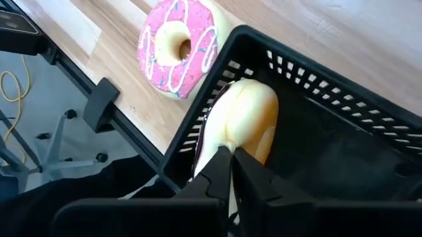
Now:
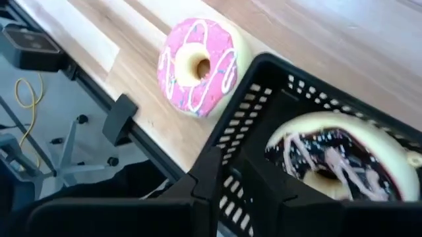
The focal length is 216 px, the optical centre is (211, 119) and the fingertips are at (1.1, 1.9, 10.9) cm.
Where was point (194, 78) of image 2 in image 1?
[175, 58]
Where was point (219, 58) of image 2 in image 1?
[200, 36]
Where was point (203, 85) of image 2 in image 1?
[183, 64]
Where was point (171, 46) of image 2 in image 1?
[151, 24]
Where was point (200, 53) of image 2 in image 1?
[182, 33]
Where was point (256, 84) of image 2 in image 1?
[235, 61]
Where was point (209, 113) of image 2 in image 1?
[189, 94]
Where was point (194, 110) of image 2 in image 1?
[174, 90]
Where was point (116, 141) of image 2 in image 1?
[97, 127]
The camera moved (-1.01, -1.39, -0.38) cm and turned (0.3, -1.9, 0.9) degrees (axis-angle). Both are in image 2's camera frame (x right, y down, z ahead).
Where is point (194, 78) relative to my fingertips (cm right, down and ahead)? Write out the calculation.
Match in image 1: (175, 58)
Lens distortion: small
Corrected for the turn = (175, 58) rotated by (-0.3, 1.9, -0.9) degrees = (181, 60)
Parallax in y = 60 - 78 = -18 px
Pixels from centre = 60 - 119 = -59 px
Depth = (focal length · move down - pixels from centre · move ahead) / parallax = (216 · (-1.39) - (-59) · (-0.38)) / (-18) = (-300.24 - 22.42) / (-18) = -322.66 / (-18) = 17.9 cm
Right of the camera = (x - centre x) · depth / focal length = (194 - 211) · 17.9 / 216 = -1.4 cm
Down from the camera = (y - centre y) · depth / focal length = (78 - 119) · 17.9 / 216 = -3.4 cm
Offset = (right, down, depth) - fingertips = (-1.4, -3.4, 17.9) - (1.1, 1.9, 10.9) = (-2.5, -5.3, 7.0) cm
Between the fingers? no
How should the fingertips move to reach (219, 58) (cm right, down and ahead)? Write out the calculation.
Match in image 1: (200, 36)
Lens distortion: small, but the shift is too small to rely on once the turn is undone
Depth ≈ 16.0 cm
Right of the camera = (x - centre x) · depth / focal length = (219 - 211) · 16.0 / 216 = 0.6 cm
Down from the camera = (y - centre y) · depth / focal length = (58 - 119) · 16.0 / 216 = -4.5 cm
Offset = (right, down, depth) - fingertips = (0.6, -4.5, 16.0) - (1.1, 1.9, 10.9) = (-0.5, -6.4, 5.1) cm
Between the fingers? no
